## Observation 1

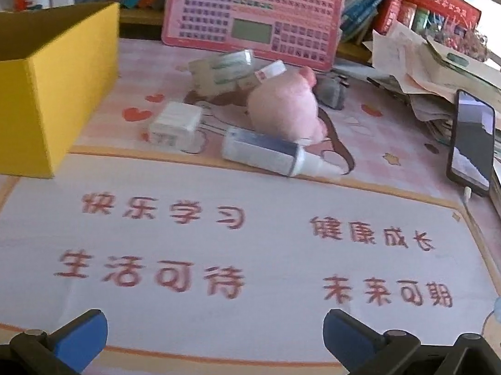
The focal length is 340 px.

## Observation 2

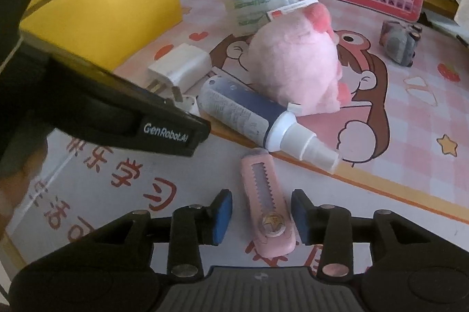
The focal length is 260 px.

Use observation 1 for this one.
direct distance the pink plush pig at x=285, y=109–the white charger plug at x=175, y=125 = 10.9 cm.
